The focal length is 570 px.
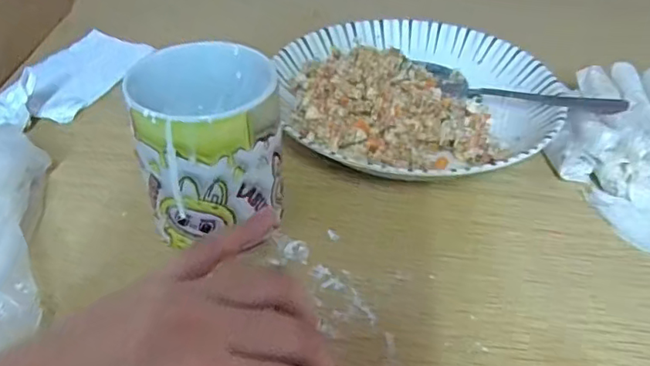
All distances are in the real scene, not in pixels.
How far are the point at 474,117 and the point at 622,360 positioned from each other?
0.188 meters

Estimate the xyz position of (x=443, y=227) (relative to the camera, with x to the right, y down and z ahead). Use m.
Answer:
(0.072, 0.027, 0.346)

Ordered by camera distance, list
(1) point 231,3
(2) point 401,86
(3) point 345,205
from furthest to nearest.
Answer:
1. (1) point 231,3
2. (2) point 401,86
3. (3) point 345,205

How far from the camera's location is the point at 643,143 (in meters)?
0.361

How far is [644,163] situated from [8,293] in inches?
14.78

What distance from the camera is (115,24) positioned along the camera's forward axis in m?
0.742

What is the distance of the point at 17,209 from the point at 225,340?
198mm

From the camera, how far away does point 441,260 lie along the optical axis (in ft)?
1.069

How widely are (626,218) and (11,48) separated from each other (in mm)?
489

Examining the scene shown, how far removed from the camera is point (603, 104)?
1.240 ft

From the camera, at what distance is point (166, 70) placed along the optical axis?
1.017 feet

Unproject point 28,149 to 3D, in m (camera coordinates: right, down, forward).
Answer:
(-0.188, -0.021, 0.360)

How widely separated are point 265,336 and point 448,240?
16.5 cm

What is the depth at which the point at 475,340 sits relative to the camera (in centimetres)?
28.6

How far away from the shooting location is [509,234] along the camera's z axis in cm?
34.3

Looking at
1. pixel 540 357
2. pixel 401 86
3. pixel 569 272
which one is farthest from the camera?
pixel 401 86

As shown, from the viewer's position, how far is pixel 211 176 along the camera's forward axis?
290mm

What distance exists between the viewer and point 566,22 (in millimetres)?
785

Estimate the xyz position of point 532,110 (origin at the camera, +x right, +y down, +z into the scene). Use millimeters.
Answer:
(152, -54, 416)

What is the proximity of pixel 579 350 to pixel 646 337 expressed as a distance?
0.038 meters

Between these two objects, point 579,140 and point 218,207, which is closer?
point 218,207

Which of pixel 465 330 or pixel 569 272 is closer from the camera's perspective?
pixel 465 330

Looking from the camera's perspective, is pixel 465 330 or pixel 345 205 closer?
pixel 465 330
